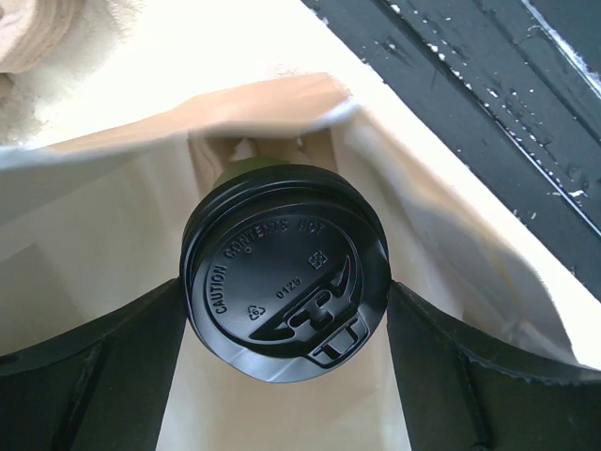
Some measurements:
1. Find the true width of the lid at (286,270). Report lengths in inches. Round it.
~3 in
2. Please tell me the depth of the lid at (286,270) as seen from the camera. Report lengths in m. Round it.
~0.14 m
